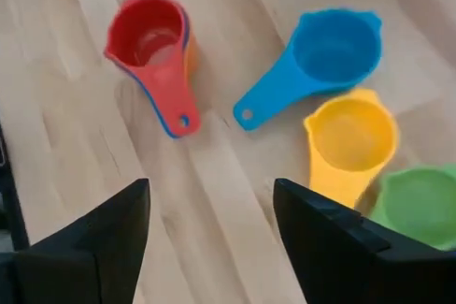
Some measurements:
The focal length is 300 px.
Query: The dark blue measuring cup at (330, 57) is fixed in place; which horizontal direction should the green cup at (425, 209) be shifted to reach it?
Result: left
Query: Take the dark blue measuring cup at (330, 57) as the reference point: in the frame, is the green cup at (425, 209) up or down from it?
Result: down
